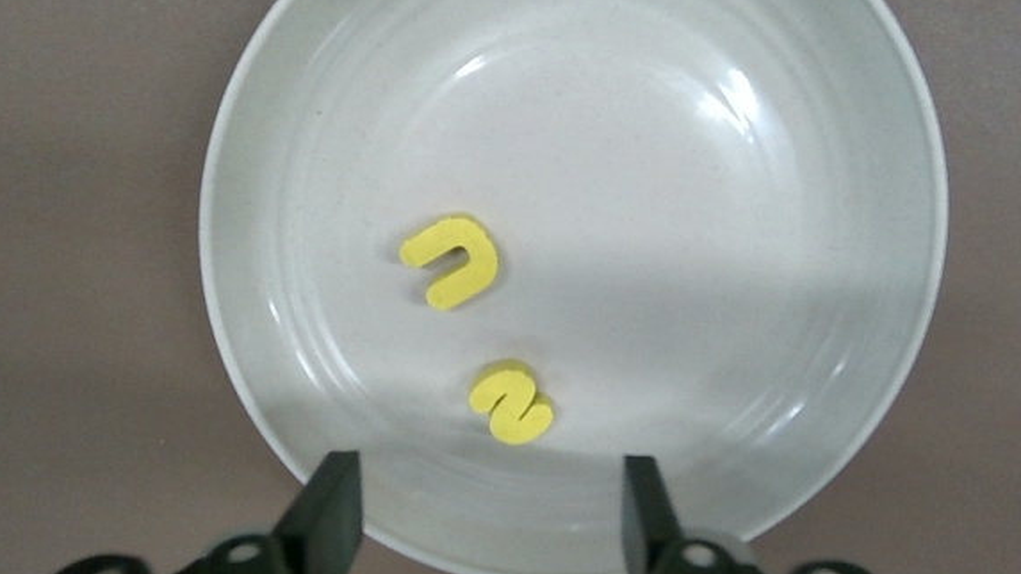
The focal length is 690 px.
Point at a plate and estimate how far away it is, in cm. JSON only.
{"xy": [252, 131], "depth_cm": 17.3}
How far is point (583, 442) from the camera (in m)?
0.214
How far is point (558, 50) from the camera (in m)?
0.190
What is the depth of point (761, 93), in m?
0.195
